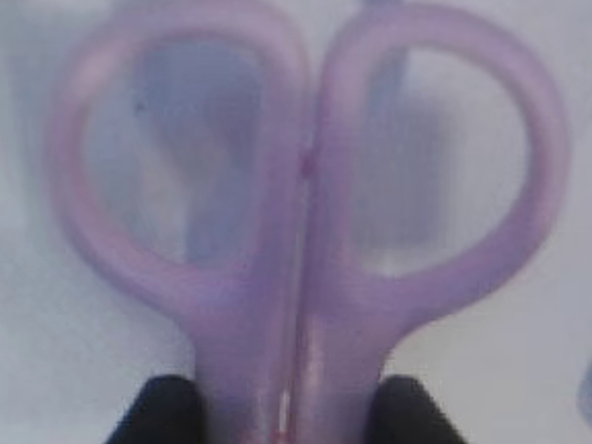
<question>In terms of depth, which comes first from the camera: pixel x=475, y=177 or pixel x=134, y=422?</question>
<answer>pixel x=134, y=422</answer>
<question>Which object has the greater depth, pixel x=537, y=381 or pixel x=469, y=29?</question>
<answer>pixel x=537, y=381</answer>
<question>Guess how far pixel x=58, y=128 is from the lens. I need it in centimeters. Just the number.</question>
<answer>11.8</answer>
<question>Can you tell how far pixel x=527, y=286 is from the camera? I need it in centimeters. Just the number.</question>
<answer>14.2</answer>
<question>Using depth, how far is pixel x=475, y=177 from pixel x=116, y=179? I need it in centimeters. Just the number.</question>
<answer>4.7</answer>
<question>Depth estimate for pixel x=116, y=179, please. I need it in centimeters. Just the number.</question>
<answer>12.2</answer>
<question>Measure how far pixel x=134, y=422 and pixel x=58, y=128 are from each other. I need it in centimeters. Just the number.</question>
<answer>3.6</answer>
